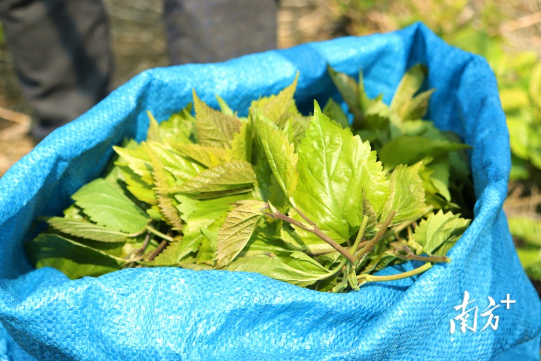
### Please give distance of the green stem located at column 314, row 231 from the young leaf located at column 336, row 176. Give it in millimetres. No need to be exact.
64mm

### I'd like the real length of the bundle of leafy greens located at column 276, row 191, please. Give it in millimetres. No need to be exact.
401mm

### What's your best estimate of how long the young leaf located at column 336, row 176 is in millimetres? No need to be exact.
115mm

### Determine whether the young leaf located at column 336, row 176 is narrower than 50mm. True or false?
False

